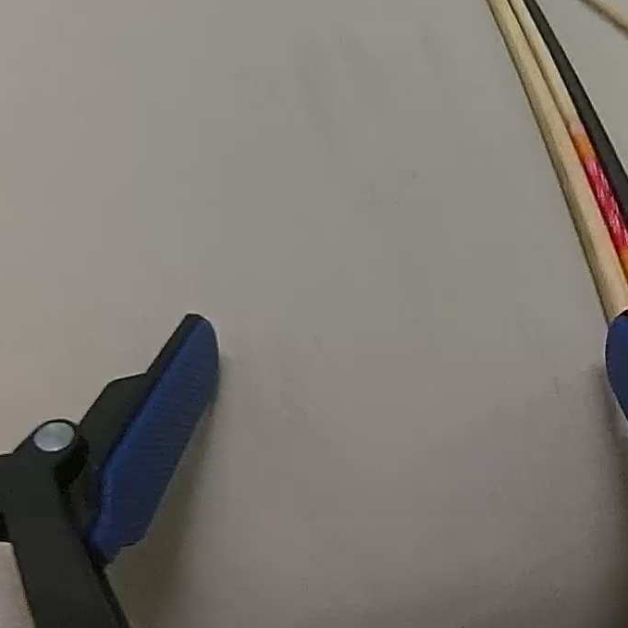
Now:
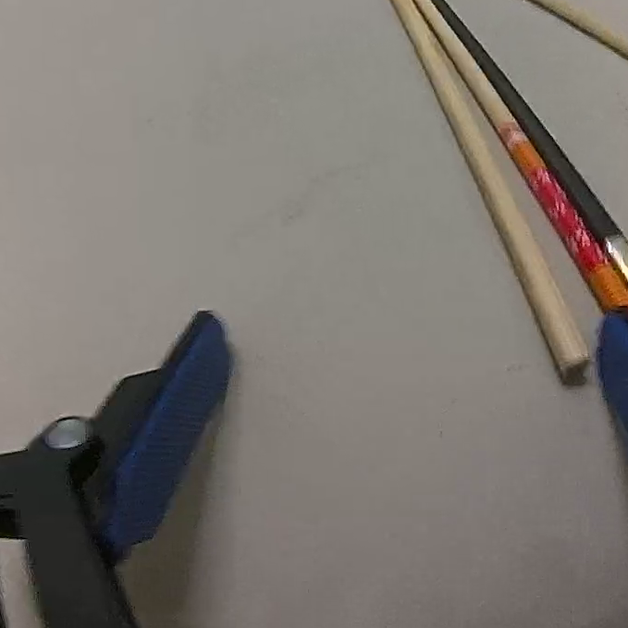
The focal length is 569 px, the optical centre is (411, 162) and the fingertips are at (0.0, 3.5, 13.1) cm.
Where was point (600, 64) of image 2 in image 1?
out of view
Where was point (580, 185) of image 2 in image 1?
[626, 187]
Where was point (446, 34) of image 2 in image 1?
[533, 34]
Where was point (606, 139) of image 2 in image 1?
out of view
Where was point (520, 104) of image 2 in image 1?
[588, 107]
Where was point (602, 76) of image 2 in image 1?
out of view
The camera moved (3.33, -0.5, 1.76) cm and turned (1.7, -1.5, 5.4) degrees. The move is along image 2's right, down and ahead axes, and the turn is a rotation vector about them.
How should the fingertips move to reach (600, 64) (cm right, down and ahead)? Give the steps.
Same point in image 1: out of view, so can't triangulate
Depth ≈ 20.0 cm
Right of the camera ≈ 7.0 cm
Down from the camera ≈ -3.6 cm
From the fingertips = (right, down, depth) - fingertips = (7.0, -3.6, 20.0) - (0.0, 3.5, 13.1) = (7.0, -7.1, 6.9) cm
If I closed now, would that point be between the fingertips? no
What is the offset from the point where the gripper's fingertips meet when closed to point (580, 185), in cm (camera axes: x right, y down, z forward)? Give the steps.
Same point in image 1: (626, 187)
Lens distortion: too large to triangulate
Depth ≈ 15.0 cm
Right of the camera = (x - centre x) × depth / focal length = (580 - 411) × 15.0 / 569 = 4.5 cm
Down from the camera = (y - centre y) × depth / focal length = (185 - 162) × 15.0 / 569 = 0.6 cm
From the fingertips = (right, down, depth) - fingertips = (4.5, 0.6, 15.0) - (0.0, 3.5, 13.1) = (4.5, -2.9, 1.9) cm
If I closed now, would that point be between the fingertips? no
